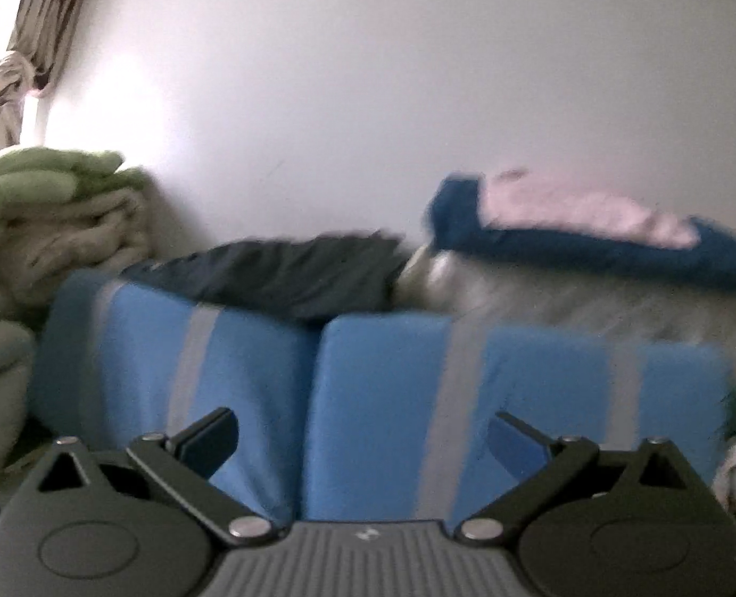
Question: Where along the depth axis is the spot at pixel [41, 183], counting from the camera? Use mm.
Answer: About 557 mm

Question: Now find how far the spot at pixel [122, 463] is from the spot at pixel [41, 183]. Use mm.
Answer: About 805 mm

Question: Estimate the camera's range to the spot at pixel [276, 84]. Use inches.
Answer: About 30.3 in

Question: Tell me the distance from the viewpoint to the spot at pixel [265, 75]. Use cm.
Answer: About 77.2 cm

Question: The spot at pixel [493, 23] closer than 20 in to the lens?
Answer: No

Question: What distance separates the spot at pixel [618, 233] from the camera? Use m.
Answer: About 0.429 m

